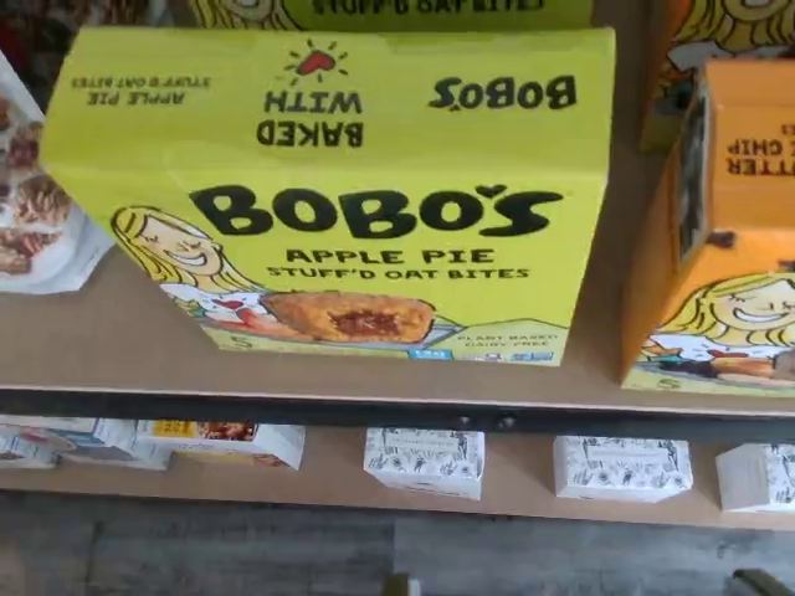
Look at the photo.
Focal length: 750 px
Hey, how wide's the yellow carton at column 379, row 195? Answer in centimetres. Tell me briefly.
Close to 15.1 centimetres.
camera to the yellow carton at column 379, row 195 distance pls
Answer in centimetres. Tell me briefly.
That's 20.4 centimetres.
